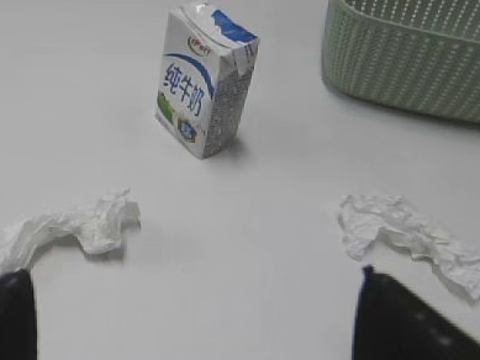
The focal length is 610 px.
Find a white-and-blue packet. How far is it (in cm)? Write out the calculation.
Pixel: (206, 80)
Edges: (193, 156), (217, 7)
Size in pixels = √((217 − 193)² + (156 − 7)²) = 151 px
Actual size ≈ 11.4 cm
Distance from the camera = focal length × actual size ÷ size in pixels = 610 × 11.4 ÷ 151 = 46.1 cm
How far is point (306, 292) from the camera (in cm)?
39.8
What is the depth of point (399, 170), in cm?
48.7
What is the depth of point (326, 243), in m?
0.428
